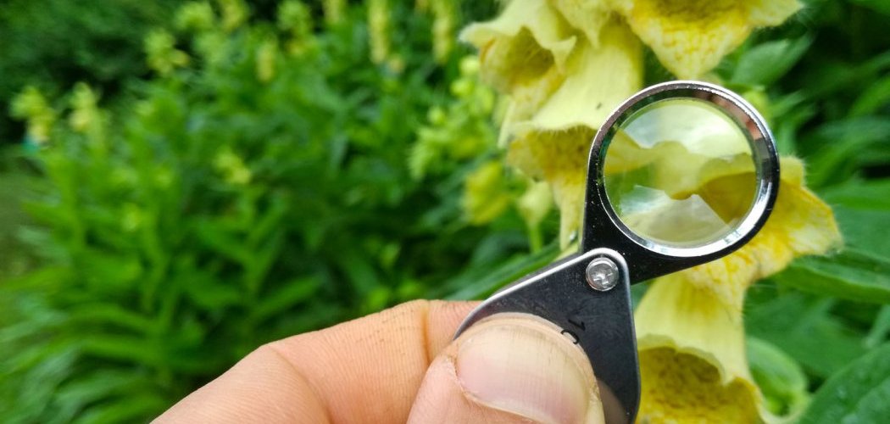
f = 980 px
Give the depth of the yellow foxglove flower located at [576, 119] relative to the camera.
About 12.6 centimetres
So how far away from us is the magnifier lens located at [681, 173] in this picture?
About 11.9 centimetres
please estimate depth for the point at [523, 361]
About 11.8 centimetres
